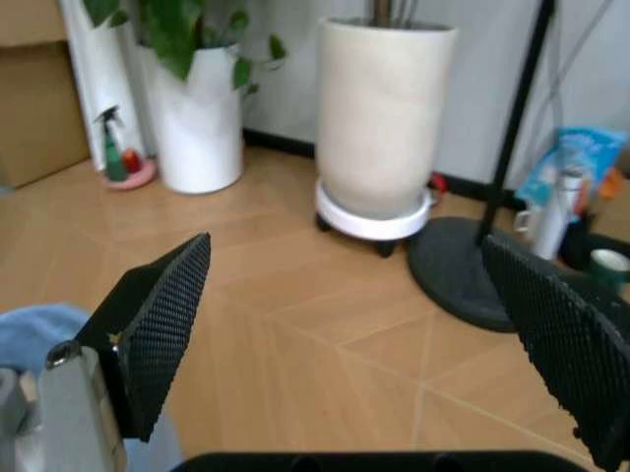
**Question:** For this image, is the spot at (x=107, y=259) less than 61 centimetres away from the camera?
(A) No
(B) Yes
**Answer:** A

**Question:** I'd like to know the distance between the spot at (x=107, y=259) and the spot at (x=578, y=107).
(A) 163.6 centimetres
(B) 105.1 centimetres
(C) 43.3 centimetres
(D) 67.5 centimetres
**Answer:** A

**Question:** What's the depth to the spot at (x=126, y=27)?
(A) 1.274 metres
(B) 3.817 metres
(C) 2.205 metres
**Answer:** A

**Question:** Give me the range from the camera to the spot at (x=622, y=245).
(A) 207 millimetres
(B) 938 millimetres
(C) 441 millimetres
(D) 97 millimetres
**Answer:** B

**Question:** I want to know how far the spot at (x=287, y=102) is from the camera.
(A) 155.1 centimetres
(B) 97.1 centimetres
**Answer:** A

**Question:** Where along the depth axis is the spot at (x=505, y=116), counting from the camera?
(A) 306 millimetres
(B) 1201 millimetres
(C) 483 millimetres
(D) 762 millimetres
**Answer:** B

